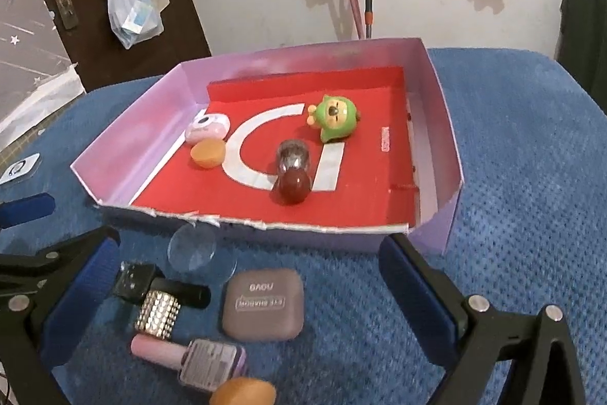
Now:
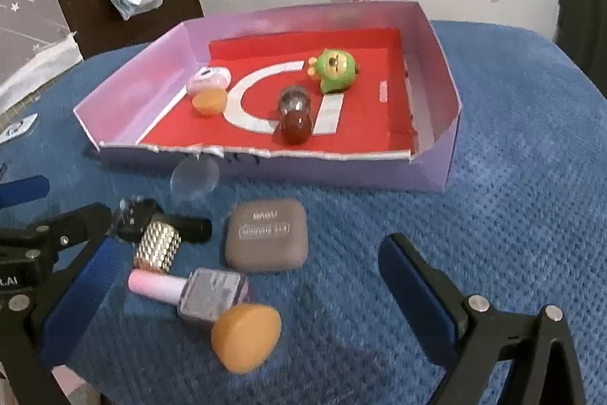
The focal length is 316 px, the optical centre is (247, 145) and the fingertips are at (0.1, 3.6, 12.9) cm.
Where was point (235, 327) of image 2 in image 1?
[230, 402]
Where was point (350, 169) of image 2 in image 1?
[347, 241]
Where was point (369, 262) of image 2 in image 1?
[363, 331]
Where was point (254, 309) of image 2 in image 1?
[248, 386]
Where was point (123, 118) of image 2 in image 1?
[123, 168]
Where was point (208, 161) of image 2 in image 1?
[204, 227]
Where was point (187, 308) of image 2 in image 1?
[187, 377]
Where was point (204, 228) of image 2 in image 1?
[203, 294]
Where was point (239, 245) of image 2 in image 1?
[236, 317]
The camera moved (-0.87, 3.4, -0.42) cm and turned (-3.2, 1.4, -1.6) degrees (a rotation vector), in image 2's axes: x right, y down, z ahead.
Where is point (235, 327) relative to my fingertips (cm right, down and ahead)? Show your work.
Same point in image 1: (230, 402)
Lens distortion: too large to triangulate
Depth by eye ~ 12.5 cm
Right of the camera ~ -0.5 cm
Down from the camera ~ 8.2 cm
Offset = (right, down, depth) - fingertips = (-0.5, 8.2, 12.5) - (0.1, 3.6, 12.9) = (-0.6, 4.6, -0.4) cm
Would the fingertips close on that exact spot? no
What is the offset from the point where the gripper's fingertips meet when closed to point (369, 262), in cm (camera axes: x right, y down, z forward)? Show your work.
Same point in image 1: (363, 331)
Lens distortion: too large to triangulate
Depth by eye ~ 16.2 cm
Right of the camera ~ 6.9 cm
Down from the camera ~ 6.6 cm
Offset = (right, down, depth) - fingertips = (6.9, 6.6, 16.2) - (0.1, 3.6, 12.9) = (6.8, 3.0, 3.3) cm
Would the fingertips close on that exact spot? no
